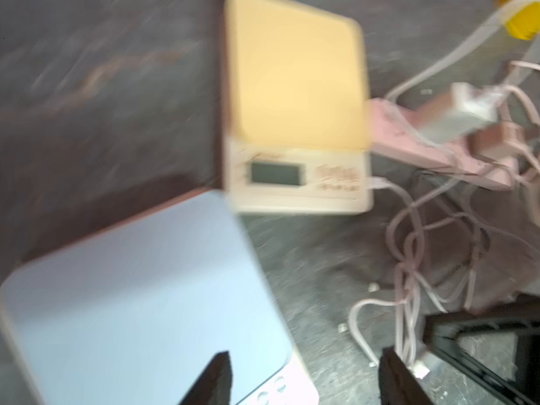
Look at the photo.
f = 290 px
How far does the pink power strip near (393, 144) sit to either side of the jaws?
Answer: right: 88 millimeters
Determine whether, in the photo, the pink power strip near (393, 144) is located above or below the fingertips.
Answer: above
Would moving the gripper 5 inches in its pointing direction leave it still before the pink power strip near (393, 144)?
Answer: yep
